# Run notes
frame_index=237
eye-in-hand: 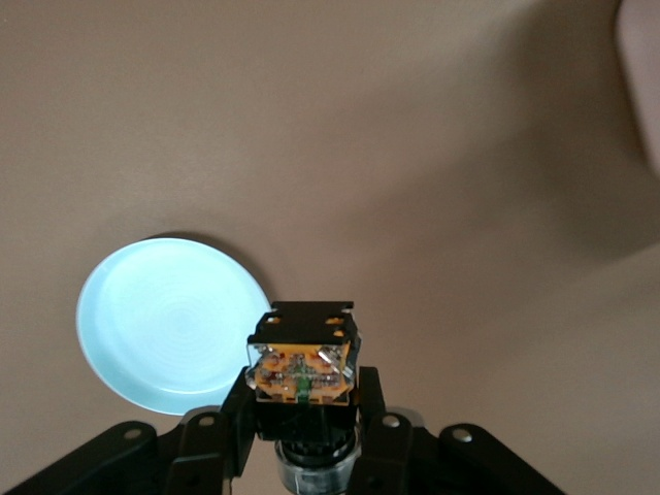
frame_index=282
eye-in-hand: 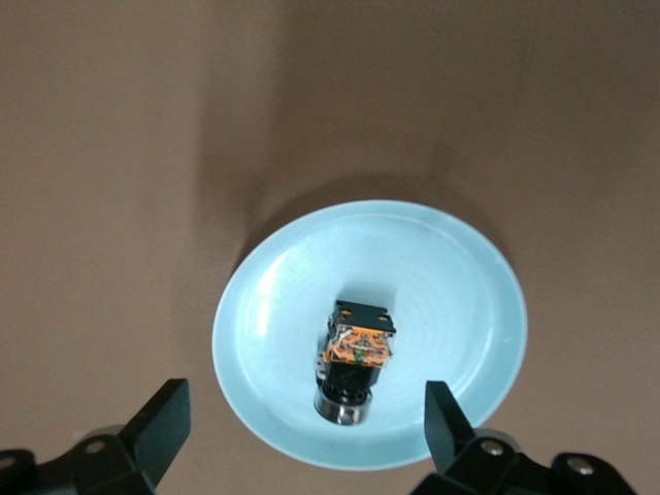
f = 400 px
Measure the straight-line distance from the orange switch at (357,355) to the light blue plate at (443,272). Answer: about 6.8 centimeters
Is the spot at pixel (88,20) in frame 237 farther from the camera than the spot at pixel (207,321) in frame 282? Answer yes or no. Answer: yes
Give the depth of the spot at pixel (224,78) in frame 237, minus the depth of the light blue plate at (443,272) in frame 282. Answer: 10.5 centimeters
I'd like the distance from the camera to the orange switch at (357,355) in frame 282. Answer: about 22.0 centimeters
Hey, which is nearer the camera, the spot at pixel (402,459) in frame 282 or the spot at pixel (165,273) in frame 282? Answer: the spot at pixel (165,273) in frame 282
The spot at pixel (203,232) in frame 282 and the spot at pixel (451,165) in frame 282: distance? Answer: about 14.1 centimeters
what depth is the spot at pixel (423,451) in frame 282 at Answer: about 26.7 centimeters
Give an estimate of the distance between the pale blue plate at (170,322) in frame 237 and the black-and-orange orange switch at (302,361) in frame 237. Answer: about 30.6 centimeters
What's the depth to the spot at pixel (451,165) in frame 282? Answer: about 21.5 centimeters
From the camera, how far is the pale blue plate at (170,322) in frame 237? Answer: about 38.9 centimeters
